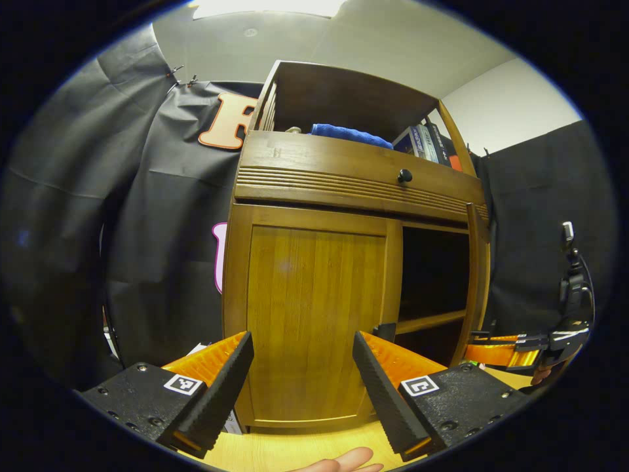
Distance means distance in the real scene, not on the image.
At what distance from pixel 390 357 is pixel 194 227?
2.004 feet

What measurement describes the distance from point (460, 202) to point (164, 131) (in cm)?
86.3

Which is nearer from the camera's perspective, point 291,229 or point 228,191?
point 291,229

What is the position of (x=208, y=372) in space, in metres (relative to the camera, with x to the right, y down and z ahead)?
(-0.056, 0.083, 0.079)

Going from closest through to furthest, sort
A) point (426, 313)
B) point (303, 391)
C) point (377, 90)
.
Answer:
point (303, 391), point (426, 313), point (377, 90)

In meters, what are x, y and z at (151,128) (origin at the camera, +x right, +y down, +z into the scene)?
(-0.511, -0.394, 0.426)

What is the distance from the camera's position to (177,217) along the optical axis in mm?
507

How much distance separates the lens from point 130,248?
0.387 m

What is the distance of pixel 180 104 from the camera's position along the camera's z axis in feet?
1.730

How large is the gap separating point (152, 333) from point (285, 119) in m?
0.952

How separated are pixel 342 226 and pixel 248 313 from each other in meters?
0.189

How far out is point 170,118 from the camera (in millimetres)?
490

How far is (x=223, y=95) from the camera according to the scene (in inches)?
23.97

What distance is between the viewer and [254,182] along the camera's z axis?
0.923 feet

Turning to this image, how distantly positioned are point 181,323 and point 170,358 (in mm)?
170

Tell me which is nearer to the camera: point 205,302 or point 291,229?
point 291,229

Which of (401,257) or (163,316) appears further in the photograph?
(163,316)

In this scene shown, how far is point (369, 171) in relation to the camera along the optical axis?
32.5cm

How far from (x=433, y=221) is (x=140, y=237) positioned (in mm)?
686

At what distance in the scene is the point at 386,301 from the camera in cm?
29.7

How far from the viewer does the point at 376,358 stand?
10.4 cm

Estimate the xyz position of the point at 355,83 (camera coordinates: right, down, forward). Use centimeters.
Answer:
(13.7, -55.0, 48.7)

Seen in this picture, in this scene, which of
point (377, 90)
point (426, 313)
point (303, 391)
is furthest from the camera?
point (377, 90)
